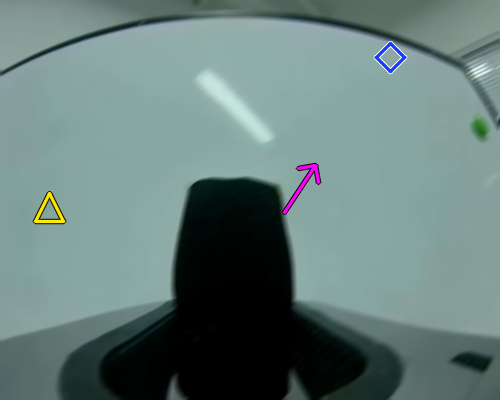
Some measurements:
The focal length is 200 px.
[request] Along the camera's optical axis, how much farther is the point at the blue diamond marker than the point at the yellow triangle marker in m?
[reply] 0.085 metres
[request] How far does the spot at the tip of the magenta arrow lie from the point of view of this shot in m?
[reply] 0.144 metres
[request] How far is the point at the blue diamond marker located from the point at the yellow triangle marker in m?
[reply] 0.396 metres
